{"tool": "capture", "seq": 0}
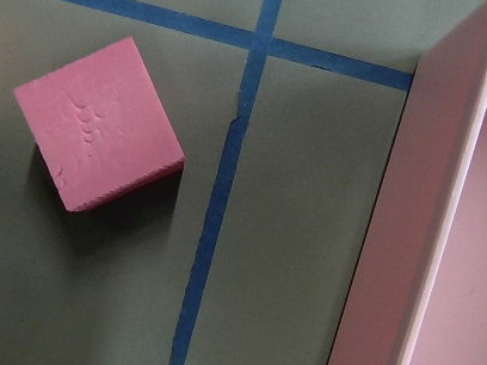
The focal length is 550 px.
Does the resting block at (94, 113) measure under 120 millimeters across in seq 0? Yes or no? yes
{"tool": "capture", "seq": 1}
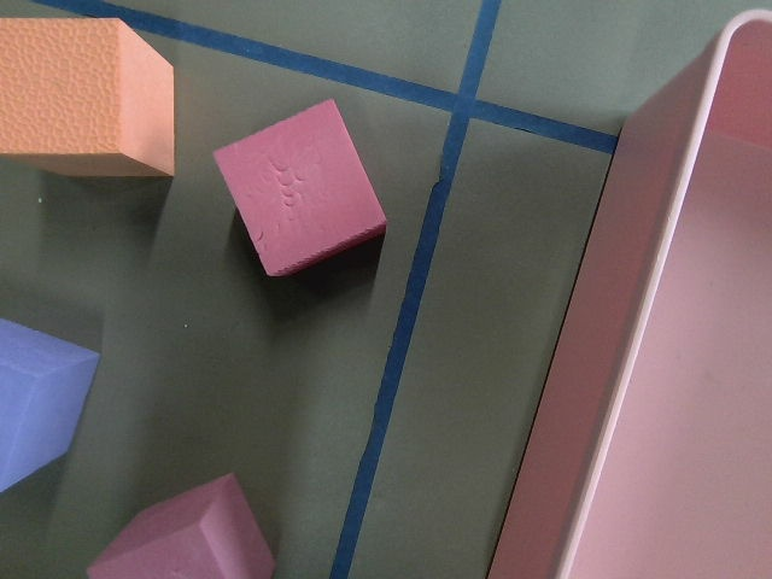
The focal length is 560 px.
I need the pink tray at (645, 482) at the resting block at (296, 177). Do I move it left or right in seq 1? left
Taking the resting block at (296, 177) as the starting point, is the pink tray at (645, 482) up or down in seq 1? down
